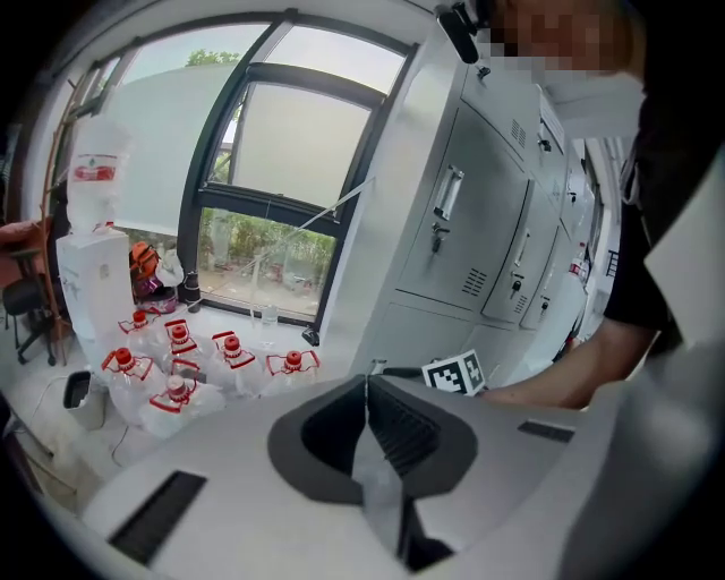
Query: How far does the camera sit from the spot at (303,330) in centimeters? A rough figure will do.
Result: 104 centimeters
Query: Who's farther from the camera here, the spot at (299,312) or the spot at (303,205)?
Result: The spot at (299,312)
Query: What's the depth to the spot at (263,194) in centimeters? A rough figure will do.
Result: 77 centimeters
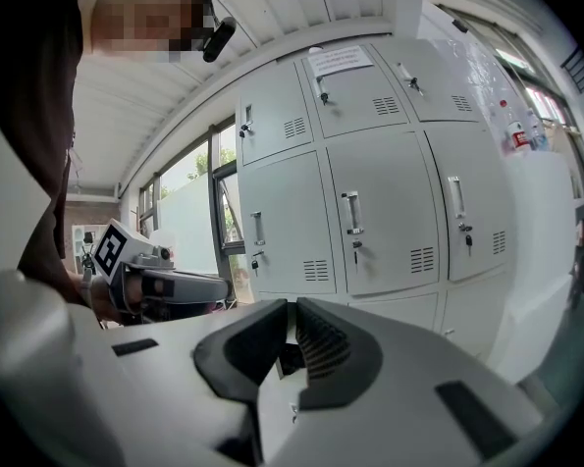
Query: How far does the camera sit from the spot at (186,124) in centimeters? A rough figure will do.
Result: 142 centimeters
Query: Who's farther from the camera here, the spot at (173,173) or the spot at (272,263)?
Result: The spot at (173,173)
Query: What's the depth to the spot at (244,140) in centimeters? A rough figure will do.
Result: 49 centimeters
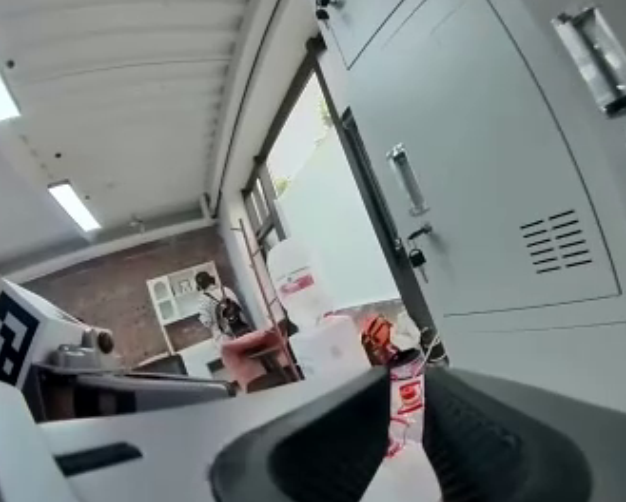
Query: How far does the camera sit from the spot at (225,37) in centimeters? A rough figure will do.
Result: 194 centimeters
Query: Who's farther from the camera here, the spot at (278,12) or the spot at (448,215)?
Result: The spot at (278,12)
Query: What's the depth to the spot at (465,185) in centimeters? A rough figure will do.
Result: 31 centimeters
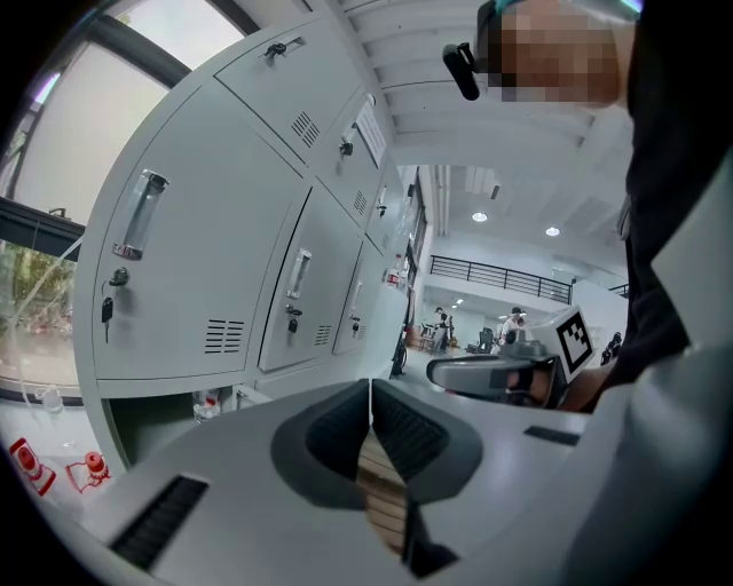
Query: How far does the camera sit from the spot at (495,295) in centimeters? A rough figure will do.
Result: 436 centimeters
Query: Who's farther from the camera here, the spot at (419,308) or the spot at (283,374)?
Result: The spot at (419,308)
Query: What's the depth to the spot at (489,305) in centimeters? A rough figure will do.
Result: 439 centimeters
